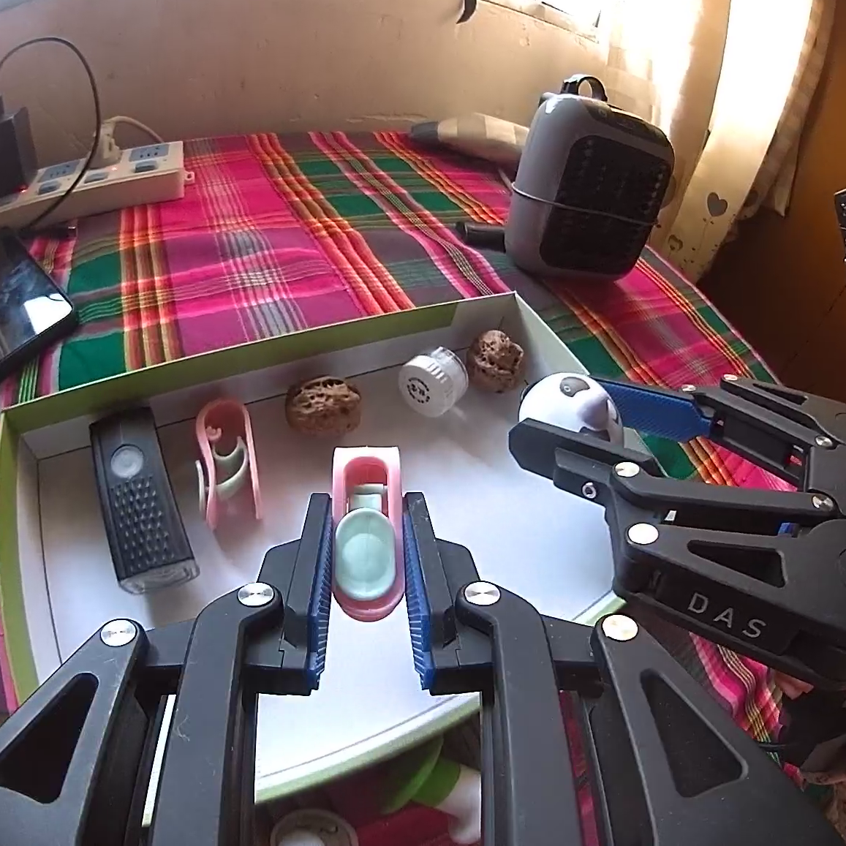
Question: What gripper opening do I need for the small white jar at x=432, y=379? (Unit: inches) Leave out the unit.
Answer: 1.2

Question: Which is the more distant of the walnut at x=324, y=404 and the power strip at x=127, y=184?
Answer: power strip

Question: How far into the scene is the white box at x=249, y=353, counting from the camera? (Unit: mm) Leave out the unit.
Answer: 170

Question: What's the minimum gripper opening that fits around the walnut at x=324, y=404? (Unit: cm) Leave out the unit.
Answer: 2.9

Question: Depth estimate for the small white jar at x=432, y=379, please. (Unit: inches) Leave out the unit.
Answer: 7.2

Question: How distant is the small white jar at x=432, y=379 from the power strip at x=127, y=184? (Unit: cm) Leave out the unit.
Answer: 27.0

